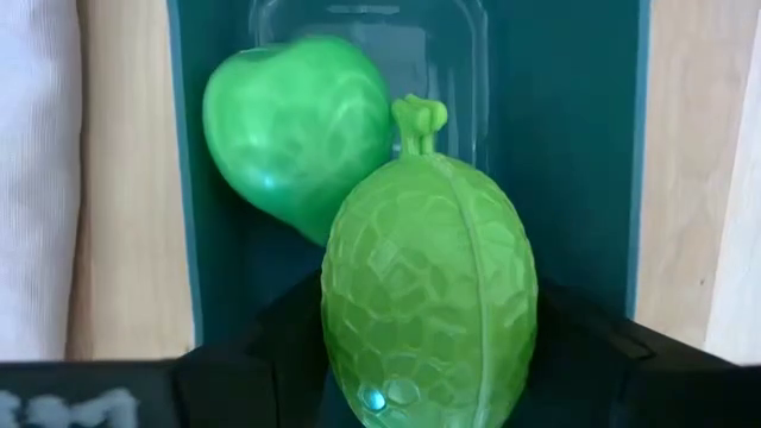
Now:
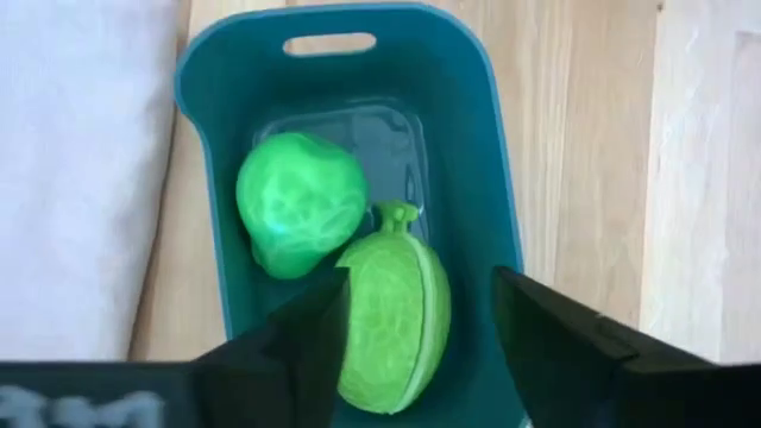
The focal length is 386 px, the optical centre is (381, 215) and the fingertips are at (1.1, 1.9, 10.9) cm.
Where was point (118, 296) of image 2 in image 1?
[36, 289]
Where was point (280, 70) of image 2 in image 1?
out of view
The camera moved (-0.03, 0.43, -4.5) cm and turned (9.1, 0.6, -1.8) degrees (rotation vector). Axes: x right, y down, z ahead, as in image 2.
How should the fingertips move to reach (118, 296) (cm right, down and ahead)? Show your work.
In image 1: (36, 289)
Lens distortion: small
With the camera's turn undone = (36, 289) rotated by (-9.1, -0.6, 1.8) degrees = (10, 344)
Parallax in x = 10 − 118 = -108 px
Pixels from centre = 10 − 381 = -371 px
Depth = (focal length × move right − pixels from centre × move ahead) ÷ parallax = (386 × (-0.03) − (-371) × (-4.5)) ÷ (-108) = (-11.58 − 1669.5) ÷ (-108) = -1681.08 ÷ (-108) = 15.6 cm
Right of the camera ≈ -10.8 cm
Down from the camera ≈ 3.3 cm
Offset = (right, down, depth) − fingertips = (-10.8, 3.3, 15.6) − (1.1, 1.9, 10.9) = (-11.9, 1.4, 4.7) cm
Is that point where the fingertips would close? no
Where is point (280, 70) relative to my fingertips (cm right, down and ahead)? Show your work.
In image 1: out of view, so can't triangulate
Depth by eye ≈ 14.7 cm
Right of the camera = (x − centre x) × depth ÷ focal length = (280 − 381) × 14.7 ÷ 386 = -3.8 cm
Down from the camera = (y − centre y) × depth ÷ focal length = (70 − 215) × 14.7 ÷ 386 = -5.5 cm
Offset = (right, down, depth) − fingertips = (-3.8, -5.5, 14.7) − (1.1, 1.9, 10.9) = (-4.9, -7.4, 3.8) cm
Is that point where the fingertips would close? no
